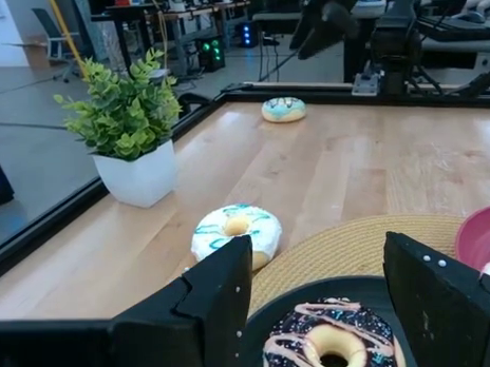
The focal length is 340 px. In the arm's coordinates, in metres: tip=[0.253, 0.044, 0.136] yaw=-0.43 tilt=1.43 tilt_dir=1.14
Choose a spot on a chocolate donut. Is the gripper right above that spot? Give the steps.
Chocolate donut: at (328, 343)
Spot straight below the gripper: below the image
Error right in the image ≈ 0.013 m
Error up in the image ≈ 0.054 m
Image right, in the arm's axes = (cos(yaw), sin(yaw)) = (cos(-0.43), sin(-0.43)) = (0.909, -0.417)
Image up, in the arm's axes = (-sin(yaw), cos(yaw)) = (0.417, 0.909)
Move = error right × image right + error up × image up = 0.013 × (0.909, -0.417) + 0.054 × (0.417, 0.909) = (0.034, 0.044) m
Target = tip + move = (0.253, 0.044) + (0.034, 0.044) = (0.287, 0.088) m
Distance to move = √(0.034² + 0.044²) = 0.056 m
Lined up (within 0.02 m)? 0.056 ≥ 0.02, so no
